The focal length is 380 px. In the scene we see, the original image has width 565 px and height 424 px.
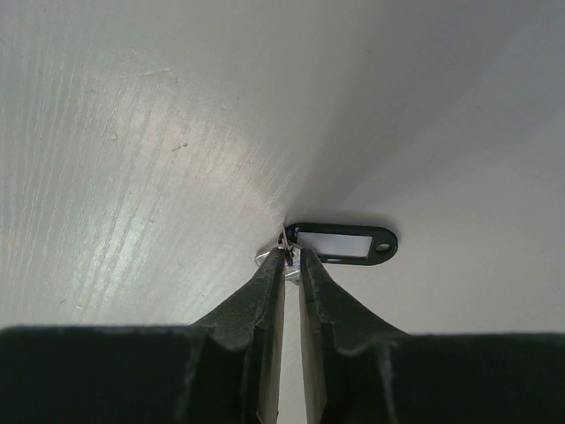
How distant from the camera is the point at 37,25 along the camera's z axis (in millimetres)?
111

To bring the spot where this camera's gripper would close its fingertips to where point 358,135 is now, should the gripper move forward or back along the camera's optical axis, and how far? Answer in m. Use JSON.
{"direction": "back", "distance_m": 0.021}

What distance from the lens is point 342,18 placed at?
0.349ft

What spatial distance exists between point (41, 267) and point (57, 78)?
94 mm

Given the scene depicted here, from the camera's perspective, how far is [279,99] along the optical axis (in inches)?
4.79

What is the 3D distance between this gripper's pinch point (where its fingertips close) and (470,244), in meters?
0.076

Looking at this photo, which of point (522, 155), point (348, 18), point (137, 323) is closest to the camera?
point (348, 18)

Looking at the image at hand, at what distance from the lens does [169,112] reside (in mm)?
126

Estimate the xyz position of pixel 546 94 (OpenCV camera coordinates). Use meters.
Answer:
(0.084, -0.037, 0.117)

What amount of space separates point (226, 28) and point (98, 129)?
0.187 feet

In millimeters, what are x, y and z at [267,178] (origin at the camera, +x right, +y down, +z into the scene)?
(-5, -12, 141)

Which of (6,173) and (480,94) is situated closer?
(480,94)

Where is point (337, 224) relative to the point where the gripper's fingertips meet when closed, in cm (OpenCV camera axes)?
(1.9, -1.2, 0.3)

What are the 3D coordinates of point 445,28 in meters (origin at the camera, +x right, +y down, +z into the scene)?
(0.047, -0.053, 0.107)

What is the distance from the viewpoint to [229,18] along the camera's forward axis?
0.108 m

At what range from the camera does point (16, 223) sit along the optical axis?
15.9cm

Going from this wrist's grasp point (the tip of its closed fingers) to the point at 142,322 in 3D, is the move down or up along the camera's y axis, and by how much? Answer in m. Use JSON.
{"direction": "down", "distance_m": 0.040}

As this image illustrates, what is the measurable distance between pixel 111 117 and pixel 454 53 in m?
0.111

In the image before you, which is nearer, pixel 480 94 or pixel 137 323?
pixel 480 94

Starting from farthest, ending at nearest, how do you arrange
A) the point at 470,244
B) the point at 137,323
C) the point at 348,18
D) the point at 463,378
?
1. the point at 137,323
2. the point at 470,244
3. the point at 348,18
4. the point at 463,378

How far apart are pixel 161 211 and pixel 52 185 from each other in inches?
1.61

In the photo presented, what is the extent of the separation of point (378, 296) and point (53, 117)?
0.150 m

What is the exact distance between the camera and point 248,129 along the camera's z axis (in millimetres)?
129

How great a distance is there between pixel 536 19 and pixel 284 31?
7.1cm

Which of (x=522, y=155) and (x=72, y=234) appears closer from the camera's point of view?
(x=522, y=155)

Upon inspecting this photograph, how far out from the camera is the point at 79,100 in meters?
0.125

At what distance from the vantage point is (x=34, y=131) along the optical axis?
0.435ft
